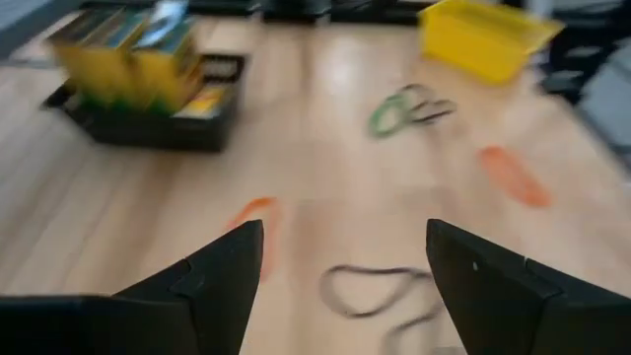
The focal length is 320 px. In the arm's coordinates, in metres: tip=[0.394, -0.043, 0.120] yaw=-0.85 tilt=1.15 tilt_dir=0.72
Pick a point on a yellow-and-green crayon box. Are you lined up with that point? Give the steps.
Yellow-and-green crayon box: pixel (168, 60)
Where the gripper would land if it went straight down: below the picture
Offset right in the picture ≈ -0.126 m
Offset up in the picture ≈ 0.173 m
Picture right, in the arm's axes = (cos(yaw), sin(yaw)) = (cos(-0.85), sin(-0.85)) = (0.660, -0.751)
Picture up, in the arm's axes = (-sin(yaw), cos(yaw)) = (0.751, 0.660)
Move = offset right × picture right + offset up × picture up = -0.126 × (0.660, -0.751) + 0.173 × (0.751, 0.660) = (0.047, 0.209) m
New position = tip + move = (0.394, -0.043) + (0.047, 0.209) = (0.441, 0.166) m
Length of the move = √(0.047² + 0.209²) = 0.214 m
Lined up (within 0.02 m)? 0.214 ≥ 0.02, so no
